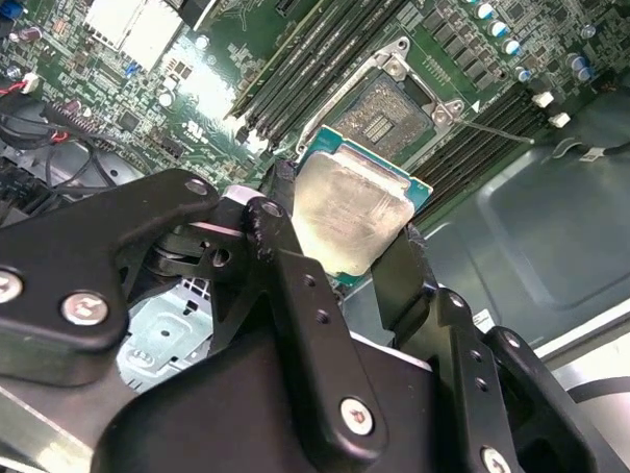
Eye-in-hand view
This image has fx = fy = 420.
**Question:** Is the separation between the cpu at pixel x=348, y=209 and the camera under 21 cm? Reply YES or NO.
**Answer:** YES

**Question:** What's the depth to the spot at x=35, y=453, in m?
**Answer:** 0.056 m

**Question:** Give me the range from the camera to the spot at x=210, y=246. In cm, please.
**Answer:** 10.4 cm

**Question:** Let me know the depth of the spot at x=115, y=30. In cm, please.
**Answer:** 24.8 cm

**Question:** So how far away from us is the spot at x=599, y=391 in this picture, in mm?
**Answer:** 325 mm

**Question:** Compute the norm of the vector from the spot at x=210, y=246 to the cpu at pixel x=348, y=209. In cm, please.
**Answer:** 5.6 cm

